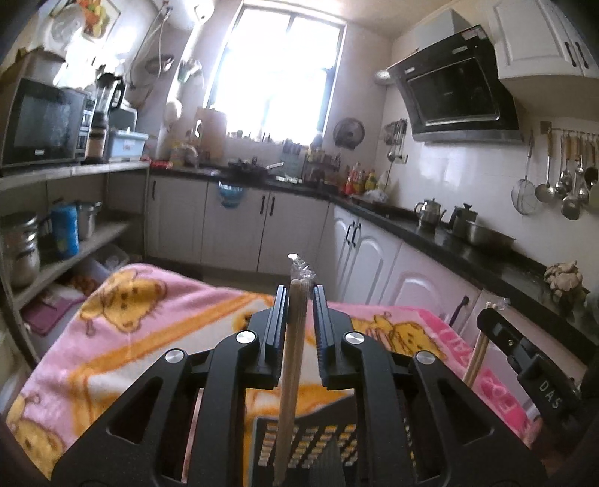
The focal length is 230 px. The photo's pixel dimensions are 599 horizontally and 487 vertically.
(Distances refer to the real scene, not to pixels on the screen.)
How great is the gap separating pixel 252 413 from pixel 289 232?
1.40 meters

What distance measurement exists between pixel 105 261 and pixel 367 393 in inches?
51.89

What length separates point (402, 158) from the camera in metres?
1.67

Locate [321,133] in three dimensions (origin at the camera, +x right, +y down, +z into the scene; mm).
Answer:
(203, -974, 1986)

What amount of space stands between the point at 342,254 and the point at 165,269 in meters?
1.20

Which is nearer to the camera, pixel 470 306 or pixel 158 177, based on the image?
pixel 470 306

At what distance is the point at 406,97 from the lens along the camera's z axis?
1285mm

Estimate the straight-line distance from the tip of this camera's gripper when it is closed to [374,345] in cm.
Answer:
6.2

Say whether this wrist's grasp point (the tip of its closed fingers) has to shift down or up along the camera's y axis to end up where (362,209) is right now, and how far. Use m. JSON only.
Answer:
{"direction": "up", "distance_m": 0.177}

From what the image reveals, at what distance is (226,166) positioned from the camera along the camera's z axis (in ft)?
6.09

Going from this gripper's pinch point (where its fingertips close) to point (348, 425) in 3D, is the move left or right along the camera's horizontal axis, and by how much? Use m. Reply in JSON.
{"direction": "right", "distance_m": 0.037}

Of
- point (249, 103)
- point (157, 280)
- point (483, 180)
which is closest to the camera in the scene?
point (157, 280)

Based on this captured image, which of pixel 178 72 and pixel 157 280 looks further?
pixel 178 72

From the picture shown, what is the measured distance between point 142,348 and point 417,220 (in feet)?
4.02

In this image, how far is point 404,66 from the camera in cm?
106.5

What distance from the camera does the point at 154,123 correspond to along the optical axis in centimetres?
135.8

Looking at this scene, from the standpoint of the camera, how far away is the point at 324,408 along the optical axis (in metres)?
0.12

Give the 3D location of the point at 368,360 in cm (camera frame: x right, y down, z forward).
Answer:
(2.3, 4.1, 6.7)

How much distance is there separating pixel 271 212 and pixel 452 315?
1235 mm

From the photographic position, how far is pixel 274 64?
1758 mm

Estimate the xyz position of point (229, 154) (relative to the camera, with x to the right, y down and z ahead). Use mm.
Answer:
(-607, -736, 1870)

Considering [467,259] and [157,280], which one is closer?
[157,280]

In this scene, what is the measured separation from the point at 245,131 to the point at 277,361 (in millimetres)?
2119

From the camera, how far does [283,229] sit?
5.163 ft

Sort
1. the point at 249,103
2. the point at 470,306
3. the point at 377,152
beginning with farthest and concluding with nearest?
the point at 377,152 > the point at 249,103 > the point at 470,306

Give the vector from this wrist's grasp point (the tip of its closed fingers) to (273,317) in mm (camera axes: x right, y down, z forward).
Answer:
(-10, -2, -37)

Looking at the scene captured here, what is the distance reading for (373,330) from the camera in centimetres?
44.7
